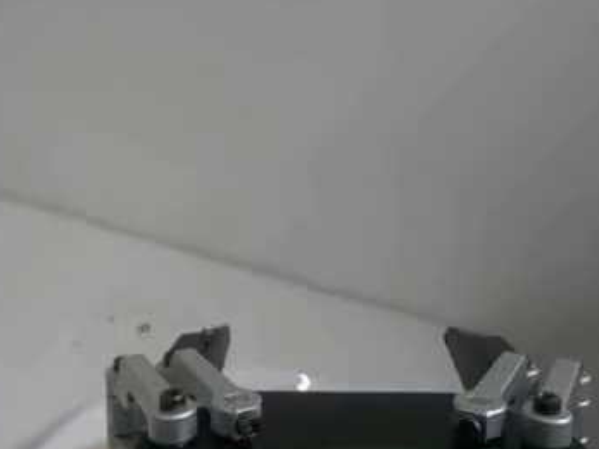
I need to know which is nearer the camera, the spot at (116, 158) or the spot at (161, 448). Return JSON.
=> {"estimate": "spot at (161, 448)"}
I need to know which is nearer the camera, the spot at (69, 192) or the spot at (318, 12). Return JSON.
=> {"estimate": "spot at (318, 12)"}
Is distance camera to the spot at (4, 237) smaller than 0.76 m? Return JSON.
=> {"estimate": true}
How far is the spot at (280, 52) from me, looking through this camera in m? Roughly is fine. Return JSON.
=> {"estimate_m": 0.54}
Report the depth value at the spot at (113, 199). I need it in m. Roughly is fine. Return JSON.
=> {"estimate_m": 0.61}
